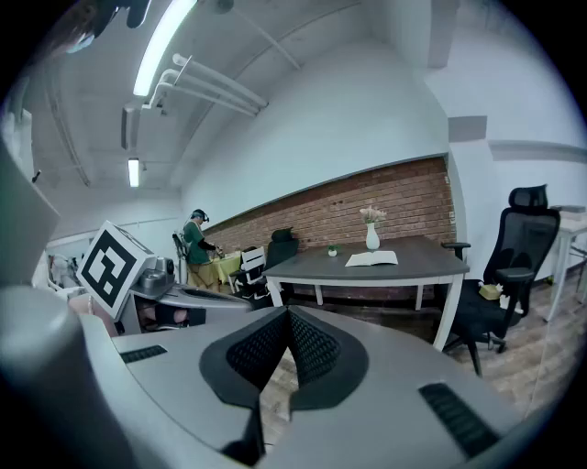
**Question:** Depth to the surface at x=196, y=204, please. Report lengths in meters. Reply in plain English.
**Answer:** From where the picture was taken, the surface at x=196, y=204 is about 3.06 m away.

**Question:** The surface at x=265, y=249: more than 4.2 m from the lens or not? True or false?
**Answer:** False

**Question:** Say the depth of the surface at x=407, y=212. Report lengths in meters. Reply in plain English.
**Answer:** From where the picture was taken, the surface at x=407, y=212 is about 1.03 m away.

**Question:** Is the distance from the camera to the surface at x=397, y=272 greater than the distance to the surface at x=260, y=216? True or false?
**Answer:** False

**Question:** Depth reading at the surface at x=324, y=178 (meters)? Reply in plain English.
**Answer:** In this image, the depth of the surface at x=324, y=178 is roughly 1.30 m.

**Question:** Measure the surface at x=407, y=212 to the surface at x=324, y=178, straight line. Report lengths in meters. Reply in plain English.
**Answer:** The distance separating the surface at x=407, y=212 and the surface at x=324, y=178 is roughly 0.86 m.

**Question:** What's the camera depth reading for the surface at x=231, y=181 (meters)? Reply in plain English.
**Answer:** From the viewpoint of this photo, the surface at x=231, y=181 is 2.11 m away.

